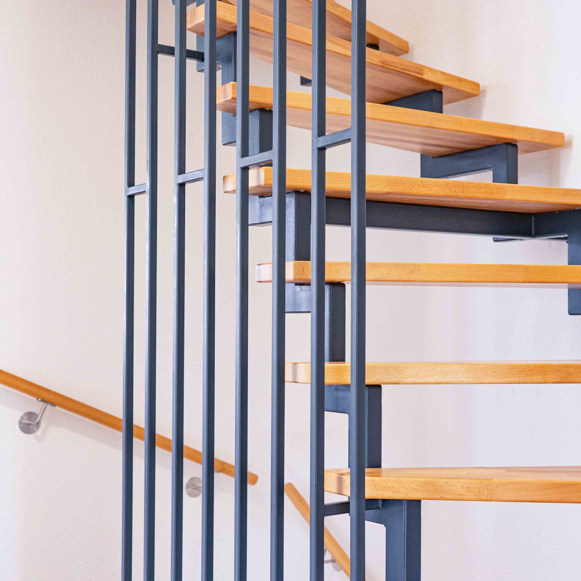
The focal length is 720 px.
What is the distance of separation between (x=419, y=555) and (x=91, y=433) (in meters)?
1.59

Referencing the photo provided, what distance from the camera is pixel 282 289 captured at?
49.7 inches

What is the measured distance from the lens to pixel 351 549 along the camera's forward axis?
111cm

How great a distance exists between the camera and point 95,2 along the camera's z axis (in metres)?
2.61

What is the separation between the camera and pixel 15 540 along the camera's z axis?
93.6 inches

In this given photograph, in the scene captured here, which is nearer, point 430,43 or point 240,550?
point 240,550

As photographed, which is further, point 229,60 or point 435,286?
point 435,286

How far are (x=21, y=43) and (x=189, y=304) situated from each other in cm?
109

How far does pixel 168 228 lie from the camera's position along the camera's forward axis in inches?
108

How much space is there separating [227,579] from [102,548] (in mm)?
545

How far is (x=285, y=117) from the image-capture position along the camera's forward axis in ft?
4.19

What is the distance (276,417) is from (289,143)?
1857mm

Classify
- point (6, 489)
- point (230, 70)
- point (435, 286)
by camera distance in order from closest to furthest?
point (230, 70) → point (435, 286) → point (6, 489)

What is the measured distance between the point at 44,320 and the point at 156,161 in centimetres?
109

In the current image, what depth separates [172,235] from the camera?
2816mm

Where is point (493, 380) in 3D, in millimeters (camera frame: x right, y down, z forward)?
(376, 166, 1340)

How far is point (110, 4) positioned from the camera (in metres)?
2.65

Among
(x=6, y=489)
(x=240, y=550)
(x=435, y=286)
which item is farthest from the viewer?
(x=6, y=489)

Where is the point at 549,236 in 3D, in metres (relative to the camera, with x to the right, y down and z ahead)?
(0.66, -0.14, 1.85)

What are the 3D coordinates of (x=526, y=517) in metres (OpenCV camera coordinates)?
(0.69, 0.66, 2.10)

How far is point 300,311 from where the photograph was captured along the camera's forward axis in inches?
58.4

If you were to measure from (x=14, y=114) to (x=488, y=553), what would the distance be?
2.08 metres

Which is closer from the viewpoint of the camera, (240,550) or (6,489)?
(240,550)
